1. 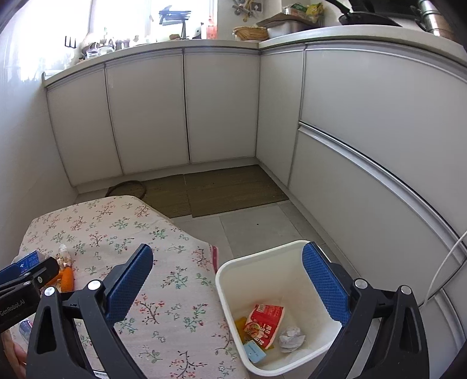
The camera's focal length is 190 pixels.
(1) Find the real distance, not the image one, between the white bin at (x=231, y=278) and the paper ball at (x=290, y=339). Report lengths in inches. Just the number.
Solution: 10.0
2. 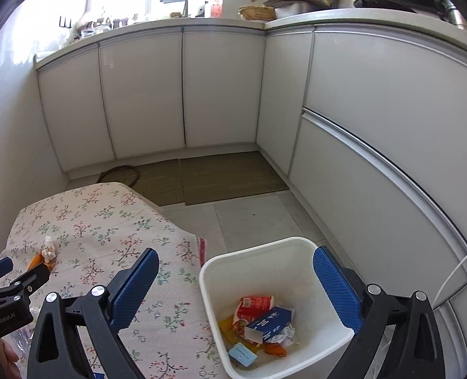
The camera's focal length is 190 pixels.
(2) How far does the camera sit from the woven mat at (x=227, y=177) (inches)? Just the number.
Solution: 38.0
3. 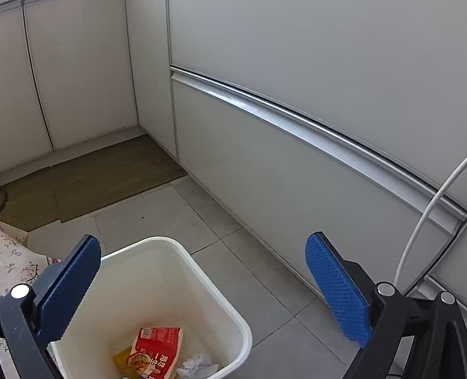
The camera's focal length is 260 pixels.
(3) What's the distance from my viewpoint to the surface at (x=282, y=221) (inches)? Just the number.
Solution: 20.0
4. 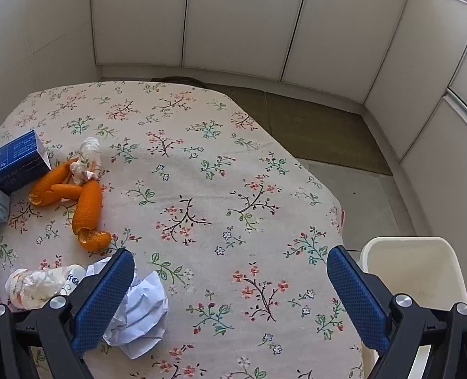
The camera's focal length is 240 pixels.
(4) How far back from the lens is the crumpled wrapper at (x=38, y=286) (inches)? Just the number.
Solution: 5.1
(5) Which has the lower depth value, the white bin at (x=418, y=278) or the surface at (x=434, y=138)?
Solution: white bin at (x=418, y=278)
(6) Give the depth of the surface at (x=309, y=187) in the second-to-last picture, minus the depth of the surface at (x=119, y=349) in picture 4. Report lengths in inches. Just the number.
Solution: 10.0
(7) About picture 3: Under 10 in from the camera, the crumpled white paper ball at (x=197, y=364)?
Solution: No.
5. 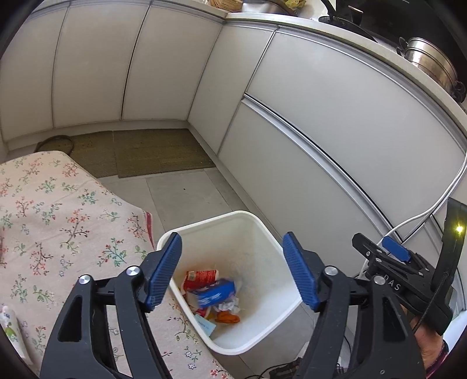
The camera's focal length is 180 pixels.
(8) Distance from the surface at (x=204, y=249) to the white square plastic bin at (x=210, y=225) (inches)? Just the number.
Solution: 3.0
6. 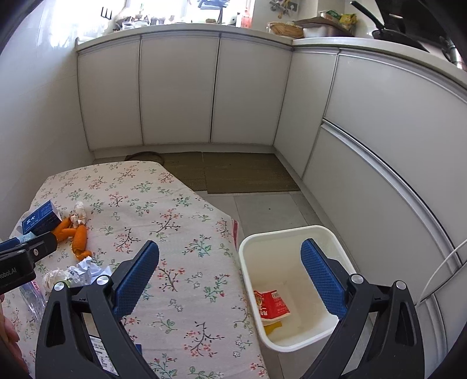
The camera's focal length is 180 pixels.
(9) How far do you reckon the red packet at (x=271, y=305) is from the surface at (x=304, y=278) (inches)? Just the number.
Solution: 4.6
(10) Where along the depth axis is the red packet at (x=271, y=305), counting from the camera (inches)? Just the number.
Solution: 16.4
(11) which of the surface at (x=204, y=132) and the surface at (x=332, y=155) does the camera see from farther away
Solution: surface at (x=204, y=132)
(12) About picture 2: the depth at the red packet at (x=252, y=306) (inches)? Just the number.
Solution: 16.6
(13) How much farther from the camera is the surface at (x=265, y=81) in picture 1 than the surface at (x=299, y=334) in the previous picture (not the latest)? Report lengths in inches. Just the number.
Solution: 16.0
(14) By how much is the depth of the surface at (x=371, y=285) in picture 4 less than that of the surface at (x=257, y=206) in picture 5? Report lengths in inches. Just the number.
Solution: 24.1
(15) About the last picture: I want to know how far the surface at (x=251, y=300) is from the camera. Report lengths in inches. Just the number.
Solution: 9.3
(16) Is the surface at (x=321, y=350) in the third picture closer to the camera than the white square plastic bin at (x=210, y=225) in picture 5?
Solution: No.
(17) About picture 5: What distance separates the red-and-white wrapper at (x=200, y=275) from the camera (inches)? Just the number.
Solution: 16.5
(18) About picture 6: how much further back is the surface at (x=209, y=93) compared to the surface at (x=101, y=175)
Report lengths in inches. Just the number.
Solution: 17.2
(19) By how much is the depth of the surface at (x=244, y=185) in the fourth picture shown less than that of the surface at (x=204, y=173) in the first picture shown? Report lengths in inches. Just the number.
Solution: 32.8
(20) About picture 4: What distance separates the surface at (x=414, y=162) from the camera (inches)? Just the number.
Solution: 24.8
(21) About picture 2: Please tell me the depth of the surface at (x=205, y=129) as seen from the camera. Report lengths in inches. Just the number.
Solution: 39.1
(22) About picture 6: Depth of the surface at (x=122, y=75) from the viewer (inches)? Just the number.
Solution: 26.1
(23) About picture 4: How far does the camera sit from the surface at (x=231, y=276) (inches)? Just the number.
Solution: 8.8
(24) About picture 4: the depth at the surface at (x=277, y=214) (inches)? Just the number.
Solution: 10.9
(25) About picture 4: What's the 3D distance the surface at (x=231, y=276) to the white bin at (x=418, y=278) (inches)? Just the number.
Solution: 14.2
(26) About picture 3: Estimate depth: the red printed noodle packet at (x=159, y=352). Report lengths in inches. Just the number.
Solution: 16.3
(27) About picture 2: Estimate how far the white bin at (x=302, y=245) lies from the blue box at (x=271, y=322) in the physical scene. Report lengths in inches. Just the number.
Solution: 8.0
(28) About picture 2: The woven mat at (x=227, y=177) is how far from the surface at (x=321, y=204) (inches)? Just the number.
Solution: 19.3
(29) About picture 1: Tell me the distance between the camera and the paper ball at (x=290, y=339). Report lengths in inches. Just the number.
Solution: 13.4
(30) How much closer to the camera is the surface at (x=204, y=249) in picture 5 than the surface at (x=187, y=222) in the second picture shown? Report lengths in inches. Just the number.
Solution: 14.1
